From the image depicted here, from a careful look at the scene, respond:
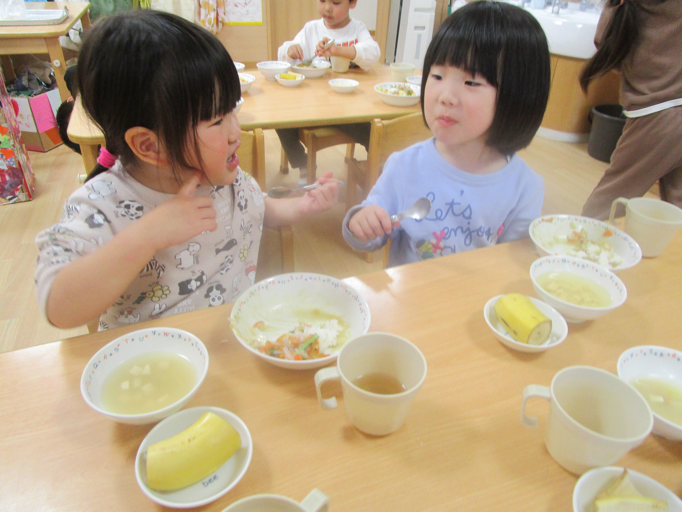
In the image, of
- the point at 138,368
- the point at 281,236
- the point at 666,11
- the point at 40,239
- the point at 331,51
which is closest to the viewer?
the point at 138,368

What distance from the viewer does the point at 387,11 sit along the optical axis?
4.93m

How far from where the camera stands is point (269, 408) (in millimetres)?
606

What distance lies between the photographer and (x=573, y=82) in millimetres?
3512

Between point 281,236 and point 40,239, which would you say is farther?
point 281,236

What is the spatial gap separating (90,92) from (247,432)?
2.01ft

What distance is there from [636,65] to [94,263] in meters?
2.36

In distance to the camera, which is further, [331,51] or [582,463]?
[331,51]

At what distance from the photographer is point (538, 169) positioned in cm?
335

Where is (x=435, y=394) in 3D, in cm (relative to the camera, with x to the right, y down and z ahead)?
(14, 21, 63)

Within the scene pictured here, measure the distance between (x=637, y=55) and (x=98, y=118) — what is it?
226 centimetres

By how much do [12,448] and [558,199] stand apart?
10.3 feet

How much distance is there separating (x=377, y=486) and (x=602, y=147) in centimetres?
373

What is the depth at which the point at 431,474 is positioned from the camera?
530mm

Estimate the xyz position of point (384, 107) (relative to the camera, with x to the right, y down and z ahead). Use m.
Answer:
(0.20, -0.70, 2.00)

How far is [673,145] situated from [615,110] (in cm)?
177

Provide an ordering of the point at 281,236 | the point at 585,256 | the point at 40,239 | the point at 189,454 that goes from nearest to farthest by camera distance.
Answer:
1. the point at 189,454
2. the point at 40,239
3. the point at 585,256
4. the point at 281,236

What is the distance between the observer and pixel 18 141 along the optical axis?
8.36 feet

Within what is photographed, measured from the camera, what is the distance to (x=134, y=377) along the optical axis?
0.62 m

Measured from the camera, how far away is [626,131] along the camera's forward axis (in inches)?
84.3

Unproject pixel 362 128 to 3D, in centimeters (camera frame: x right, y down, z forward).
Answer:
(13, -75, 251)

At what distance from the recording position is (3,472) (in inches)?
20.2

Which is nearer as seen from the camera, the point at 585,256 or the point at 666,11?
the point at 585,256
